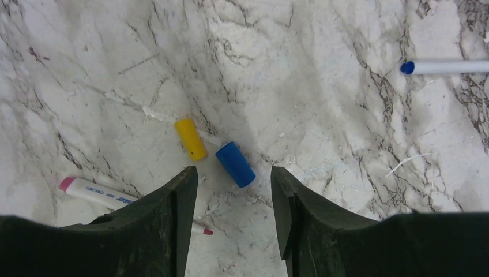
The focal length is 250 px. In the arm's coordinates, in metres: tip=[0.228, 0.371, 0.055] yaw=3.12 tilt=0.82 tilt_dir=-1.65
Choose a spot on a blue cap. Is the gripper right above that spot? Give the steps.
Blue cap: pixel (229, 156)
Going straight down, the gripper lands at: (233, 163)
Error right in the picture ≈ -0.002 m
Error up in the picture ≈ 0.005 m
Picture right, in the arm's axes = (cos(yaw), sin(yaw)) = (cos(3.12), sin(3.12)) = (-1.000, 0.022)
Picture up, in the arm's axes = (-sin(yaw), cos(yaw)) = (-0.022, -1.000)
Move = error right × picture right + error up × picture up = -0.002 × (-1.000, 0.022) + 0.005 × (-0.022, -1.000) = (0.002, -0.005) m
New position = tip + move = (0.228, 0.371) + (0.002, -0.005) = (0.230, 0.366) m
Length of the move = √(0.002² + (-0.005)²) = 0.005 m
Lined up (within 0.02 m)? 0.005 < 0.02, so yes
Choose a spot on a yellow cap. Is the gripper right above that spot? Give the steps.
Yellow cap: pixel (192, 143)
Going straight down, the gripper lands at: (233, 163)
Error right in the picture ≈ -0.028 m
Error up in the picture ≈ 0.013 m
Picture right, in the arm's axes = (cos(yaw), sin(yaw)) = (cos(3.12), sin(3.12)) = (-1.000, 0.022)
Picture up, in the arm's axes = (-sin(yaw), cos(yaw)) = (-0.022, -1.000)
Move = error right × picture right + error up × picture up = -0.028 × (-1.000, 0.022) + 0.013 × (-0.022, -1.000) = (0.028, -0.014) m
New position = tip + move = (0.228, 0.371) + (0.028, -0.014) = (0.256, 0.357) m
Length of the move = √(0.028² + (-0.014)²) = 0.031 m
Lined up (within 0.02 m)? 0.031 ≥ 0.02, so no
